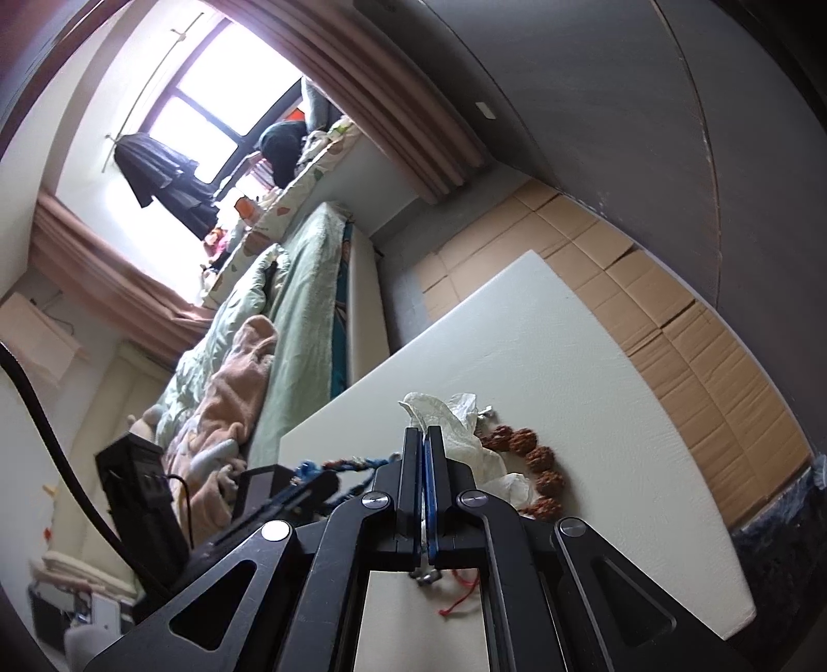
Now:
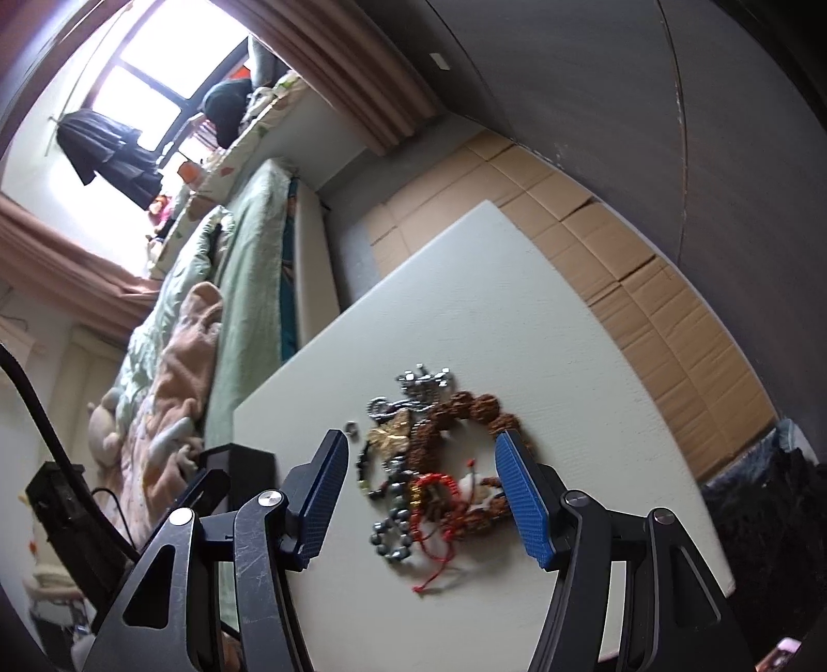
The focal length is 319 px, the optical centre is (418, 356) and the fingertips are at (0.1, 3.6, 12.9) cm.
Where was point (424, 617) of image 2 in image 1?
[446, 639]
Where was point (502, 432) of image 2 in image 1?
[537, 462]
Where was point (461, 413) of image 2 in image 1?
[500, 445]
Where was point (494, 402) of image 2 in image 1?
[531, 436]
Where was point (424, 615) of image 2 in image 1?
[446, 638]
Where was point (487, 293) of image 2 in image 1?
[530, 338]
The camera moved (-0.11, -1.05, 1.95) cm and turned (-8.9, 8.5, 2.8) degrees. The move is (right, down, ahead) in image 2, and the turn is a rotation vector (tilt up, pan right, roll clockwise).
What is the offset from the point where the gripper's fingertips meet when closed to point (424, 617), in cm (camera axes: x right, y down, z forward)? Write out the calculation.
Match in image 1: (446, 639)
Lens distortion: too large to triangulate
Depth by eye ~ 16.7 cm
Right of the camera ~ 0.4 cm
Down from the camera ~ 18.2 cm
From the fingertips = (right, down, depth) - fingertips = (0.4, 18.2, 16.7) - (0.1, 3.6, 12.9) = (0.3, 14.6, 3.8) cm
Between the fingers? no
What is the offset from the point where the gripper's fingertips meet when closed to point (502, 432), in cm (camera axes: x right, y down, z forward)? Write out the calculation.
Match in image 1: (537, 462)
Lens distortion: too large to triangulate
Depth by eye ~ 17.6 cm
Right of the camera ~ 4.9 cm
Down from the camera ~ 4.4 cm
From the fingertips = (right, down, depth) - fingertips = (4.9, 4.4, 17.6) - (0.1, 3.6, 12.9) = (4.8, 0.8, 4.7) cm
Between the fingers? no
